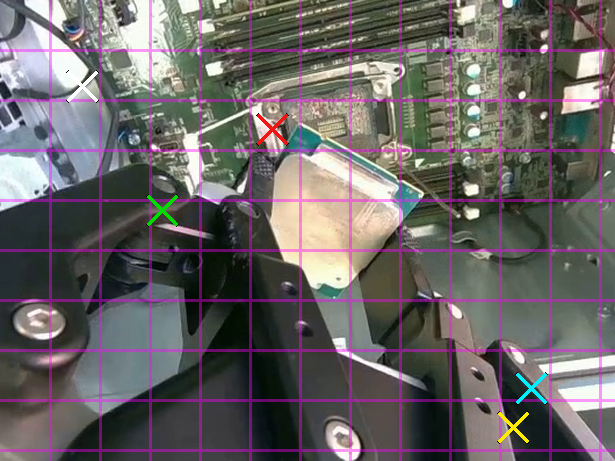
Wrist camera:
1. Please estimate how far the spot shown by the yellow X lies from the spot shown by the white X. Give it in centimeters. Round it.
About 31 cm.
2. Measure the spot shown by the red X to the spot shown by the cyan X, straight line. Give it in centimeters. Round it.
About 24 cm.
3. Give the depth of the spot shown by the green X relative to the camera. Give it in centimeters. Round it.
About 10 cm.
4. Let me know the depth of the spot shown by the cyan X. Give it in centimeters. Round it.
About 10 cm.
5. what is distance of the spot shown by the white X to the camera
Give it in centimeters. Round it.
About 30 cm.
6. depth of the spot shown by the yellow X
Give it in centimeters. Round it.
About 10 cm.
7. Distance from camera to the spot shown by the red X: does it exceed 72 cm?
No.
